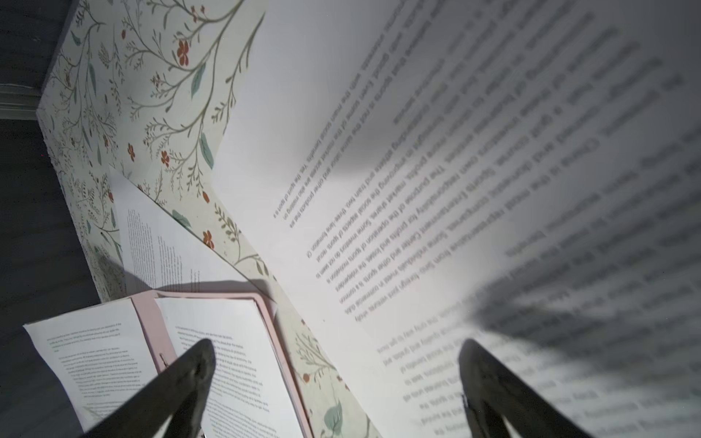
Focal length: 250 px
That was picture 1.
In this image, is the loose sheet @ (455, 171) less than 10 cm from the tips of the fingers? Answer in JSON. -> {"value": true}
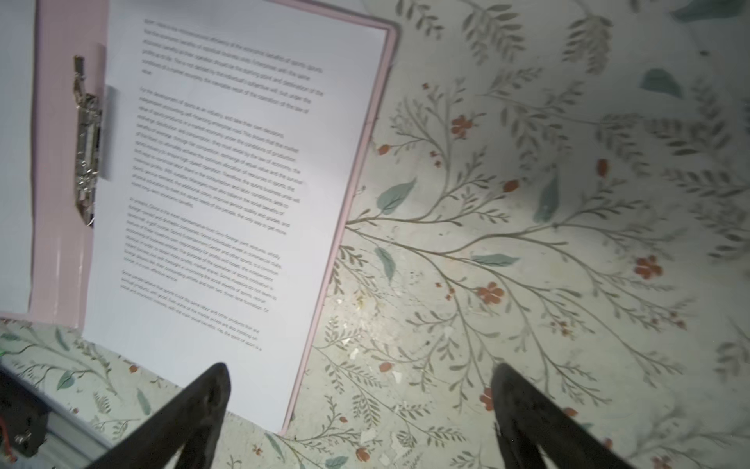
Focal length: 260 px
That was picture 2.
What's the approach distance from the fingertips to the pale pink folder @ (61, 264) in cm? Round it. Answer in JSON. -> {"value_cm": 15}
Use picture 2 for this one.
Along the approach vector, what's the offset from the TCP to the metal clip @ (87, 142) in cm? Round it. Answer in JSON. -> {"value_cm": 17}
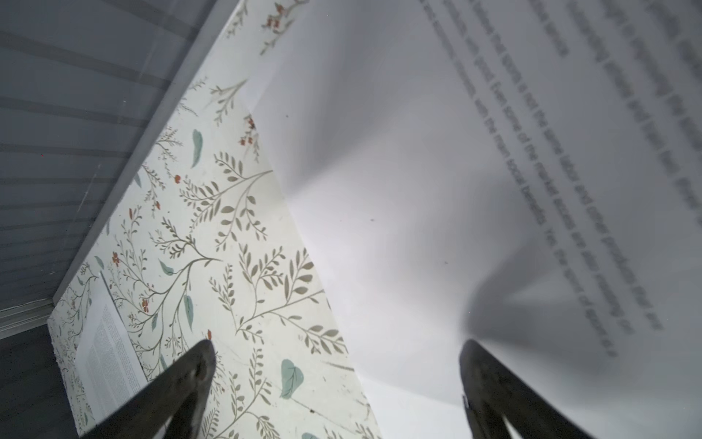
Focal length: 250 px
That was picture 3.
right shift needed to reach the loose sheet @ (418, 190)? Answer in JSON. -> {"value": true}
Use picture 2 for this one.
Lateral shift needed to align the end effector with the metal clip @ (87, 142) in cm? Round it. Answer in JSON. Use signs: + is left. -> {"left_cm": 23}
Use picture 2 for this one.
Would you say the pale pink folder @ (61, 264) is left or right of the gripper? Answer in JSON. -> {"value": "left"}
